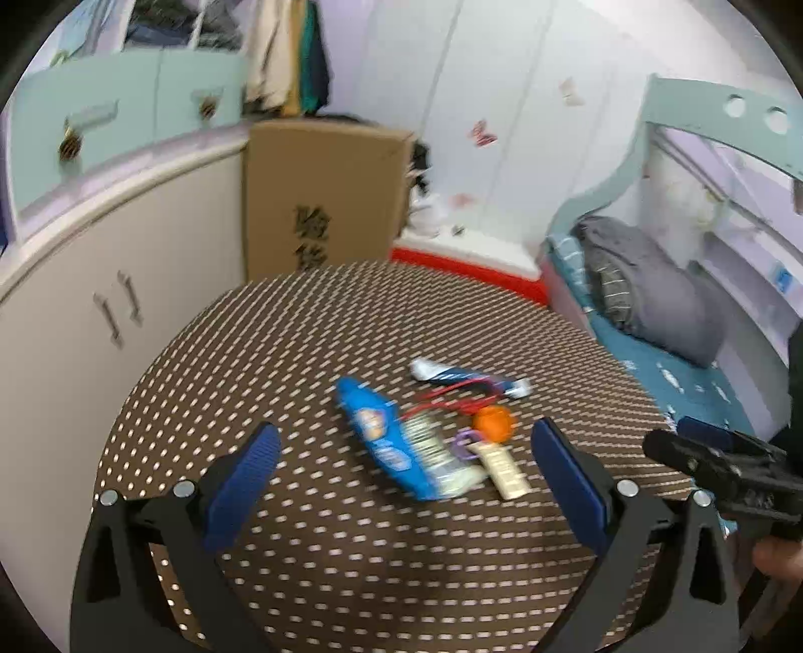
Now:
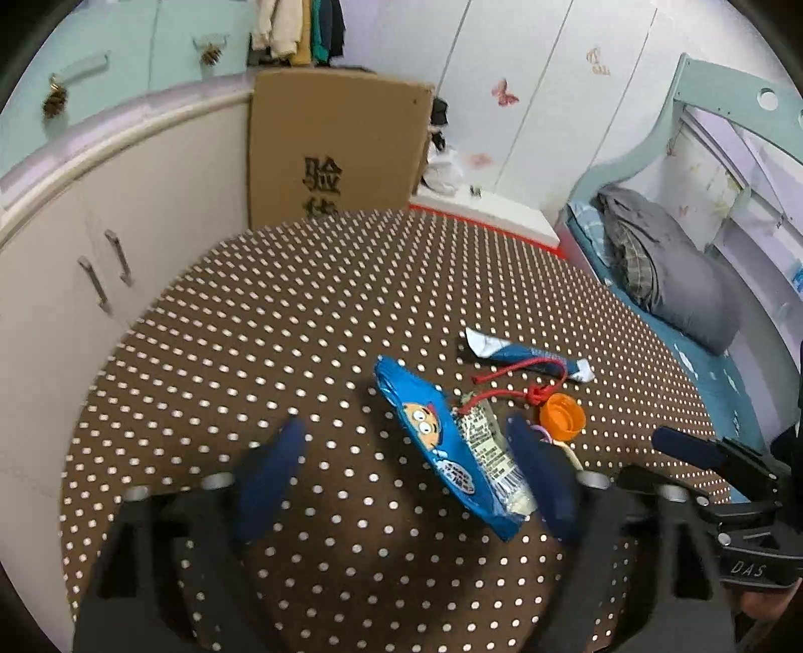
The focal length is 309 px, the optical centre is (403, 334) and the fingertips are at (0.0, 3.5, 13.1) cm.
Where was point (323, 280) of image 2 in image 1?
[306, 321]
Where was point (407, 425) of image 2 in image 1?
[359, 421]
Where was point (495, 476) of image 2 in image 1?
[427, 466]
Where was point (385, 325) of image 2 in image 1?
[353, 354]
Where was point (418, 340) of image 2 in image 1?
[378, 366]
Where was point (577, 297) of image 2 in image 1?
[530, 326]
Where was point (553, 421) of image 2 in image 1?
[488, 427]
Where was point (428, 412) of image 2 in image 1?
[376, 413]
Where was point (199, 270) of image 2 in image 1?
[201, 321]
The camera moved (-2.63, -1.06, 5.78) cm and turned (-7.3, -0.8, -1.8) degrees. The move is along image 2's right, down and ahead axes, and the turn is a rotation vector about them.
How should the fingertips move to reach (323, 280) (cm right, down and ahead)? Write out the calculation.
Same point in image 1: (306, 321)
Lens distortion: too large to triangulate
Estimated depth ≈ 21.7 cm
Right of the camera ≈ -5.8 cm
Down from the camera ≈ -4.0 cm
Offset = (right, down, depth) − fingertips = (-5.8, -4.0, 21.7) − (0.0, 3.5, 13.1) = (-5.8, -7.5, 8.6) cm
Is that point where the fingertips would close? no
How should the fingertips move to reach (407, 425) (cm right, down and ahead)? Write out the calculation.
Same point in image 1: (359, 421)
Lens distortion: small
With the camera's turn undone = (359, 421) rotated by (7.3, 0.8, 1.8) degrees = (362, 378)
Parallax in y = 378 − 425 = -47 px
Pixels from centre = 378 − 334 = 44 px
Depth = (focal length × move down − pixels from centre × move ahead) / parallax = (309 × (-1.06) − 44 × 5.78) / (-47) = (-327.54 − 254.32) / (-47) = -581.86 / (-47) = 12.4 cm
Right of the camera ≈ 0.1 cm
Down from the camera ≈ 3.8 cm
Offset = (right, down, depth) − fingertips = (0.1, 3.8, 12.4) − (0.0, 3.5, 13.1) = (0.1, 0.3, -0.7) cm
Is that point where the fingertips would close? yes
